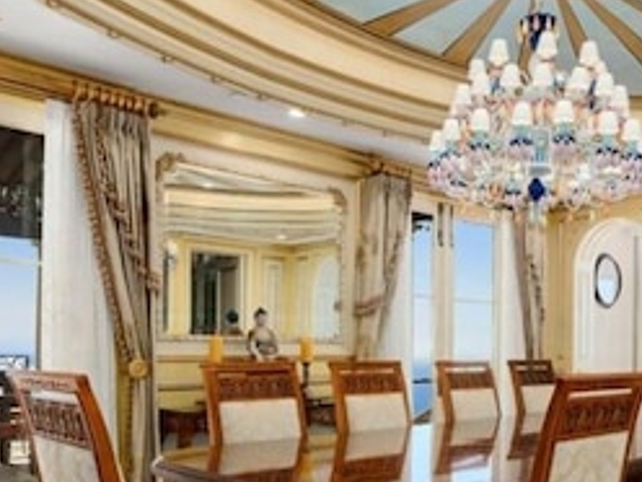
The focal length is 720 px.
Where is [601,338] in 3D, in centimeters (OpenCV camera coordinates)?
(319, 109, 773)

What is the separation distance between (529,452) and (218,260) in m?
2.77

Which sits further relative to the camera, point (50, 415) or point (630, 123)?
point (630, 123)

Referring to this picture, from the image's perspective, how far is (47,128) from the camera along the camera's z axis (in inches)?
167

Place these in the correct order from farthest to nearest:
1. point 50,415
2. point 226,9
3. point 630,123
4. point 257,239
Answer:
point 257,239
point 226,9
point 630,123
point 50,415

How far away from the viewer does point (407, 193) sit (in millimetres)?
5706

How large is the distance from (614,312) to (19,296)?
625 centimetres

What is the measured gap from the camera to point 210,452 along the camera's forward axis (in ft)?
8.94

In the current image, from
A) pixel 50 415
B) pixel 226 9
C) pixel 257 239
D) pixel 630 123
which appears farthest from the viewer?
pixel 257 239

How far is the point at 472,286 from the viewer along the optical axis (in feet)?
20.9

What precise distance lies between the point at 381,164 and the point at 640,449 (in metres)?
3.45

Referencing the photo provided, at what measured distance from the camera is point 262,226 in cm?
517

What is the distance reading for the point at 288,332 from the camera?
515 centimetres

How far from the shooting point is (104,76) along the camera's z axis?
4373 millimetres

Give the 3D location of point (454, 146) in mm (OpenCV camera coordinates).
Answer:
(636, -428, 3395)

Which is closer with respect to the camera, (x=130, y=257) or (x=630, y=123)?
(x=630, y=123)

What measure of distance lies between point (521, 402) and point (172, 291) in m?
2.23

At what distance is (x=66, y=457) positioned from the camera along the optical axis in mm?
1799

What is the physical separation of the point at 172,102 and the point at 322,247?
56.0 inches

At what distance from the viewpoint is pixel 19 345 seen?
411 centimetres

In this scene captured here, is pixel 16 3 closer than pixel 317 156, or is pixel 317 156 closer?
pixel 16 3

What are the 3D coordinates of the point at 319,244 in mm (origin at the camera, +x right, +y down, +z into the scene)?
(23, 50, 5393)

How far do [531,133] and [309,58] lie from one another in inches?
68.1
